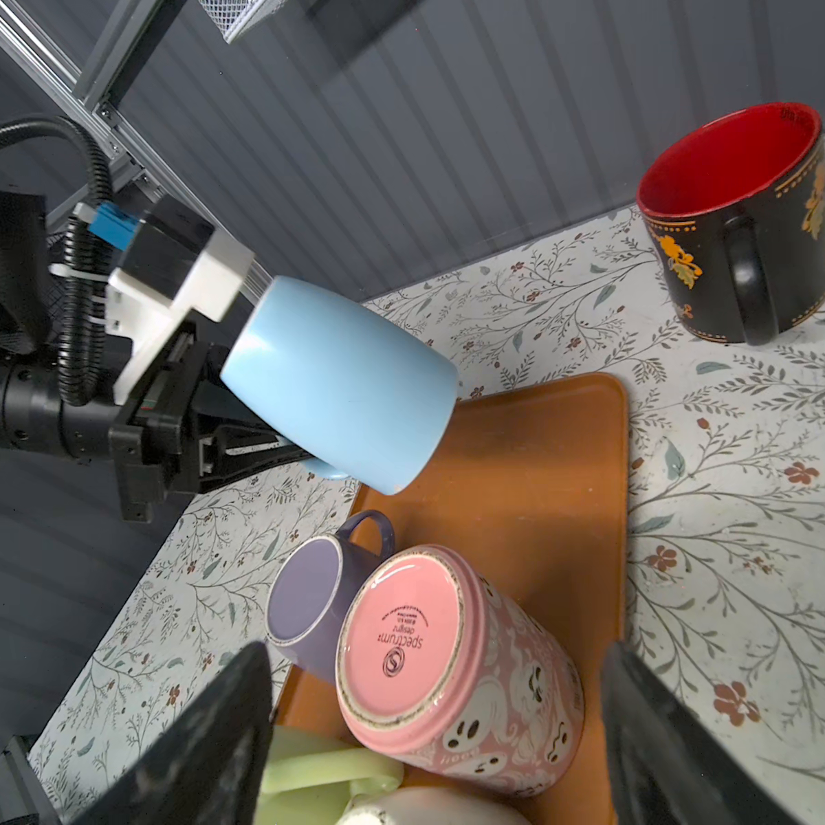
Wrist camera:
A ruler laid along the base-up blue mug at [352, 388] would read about 4.1 inches.
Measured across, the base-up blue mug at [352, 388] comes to 2.9 inches.
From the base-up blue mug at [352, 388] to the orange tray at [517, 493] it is 7.8 inches.
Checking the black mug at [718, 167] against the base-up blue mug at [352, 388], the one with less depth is the base-up blue mug.
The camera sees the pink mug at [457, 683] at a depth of 7.4 inches.
